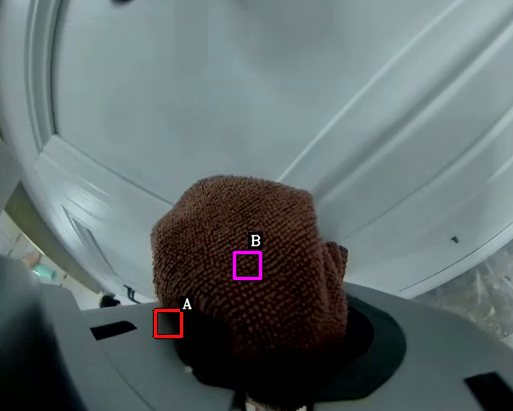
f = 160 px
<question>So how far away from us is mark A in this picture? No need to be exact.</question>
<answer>around 84 mm</answer>
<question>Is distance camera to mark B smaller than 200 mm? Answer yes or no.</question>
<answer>yes</answer>
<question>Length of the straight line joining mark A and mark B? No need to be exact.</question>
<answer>around 64 mm</answer>
